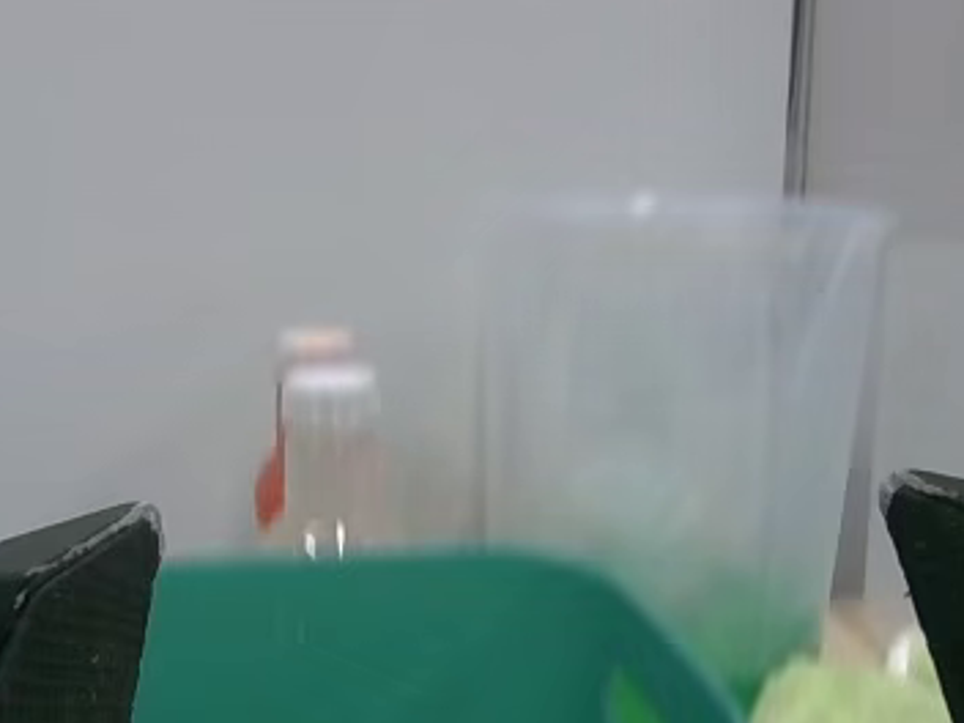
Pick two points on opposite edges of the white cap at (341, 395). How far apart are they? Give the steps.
Physical span ≈ 4.0 cm
Opposite edges: (283, 395), (376, 395)
Span in pixels = 376 - 283 = 93 px
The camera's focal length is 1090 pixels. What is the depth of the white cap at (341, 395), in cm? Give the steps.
Depth = focal length · physical span / span in pixels = 1090 · 4.0 / 93 = 46.9 cm
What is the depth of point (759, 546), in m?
0.477
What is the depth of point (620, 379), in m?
0.455
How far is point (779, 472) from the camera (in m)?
0.474
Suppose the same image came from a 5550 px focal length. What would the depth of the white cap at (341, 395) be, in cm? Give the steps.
Depth = focal length · physical span / span in pixels = 5550 · 4.0 / 93 = 238.7 cm
